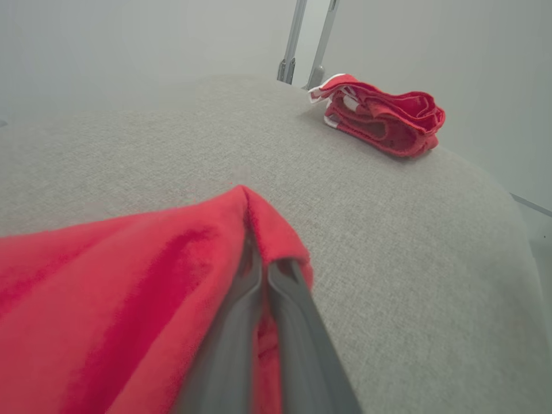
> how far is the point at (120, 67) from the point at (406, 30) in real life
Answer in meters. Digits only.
0.839
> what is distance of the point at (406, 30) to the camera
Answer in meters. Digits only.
0.901
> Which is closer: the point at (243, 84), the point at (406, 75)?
point at (243, 84)
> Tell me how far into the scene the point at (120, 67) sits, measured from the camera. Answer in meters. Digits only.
0.600
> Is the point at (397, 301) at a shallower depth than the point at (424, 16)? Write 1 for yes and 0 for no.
1
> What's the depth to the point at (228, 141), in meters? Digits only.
0.259
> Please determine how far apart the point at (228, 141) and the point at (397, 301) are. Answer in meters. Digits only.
0.187
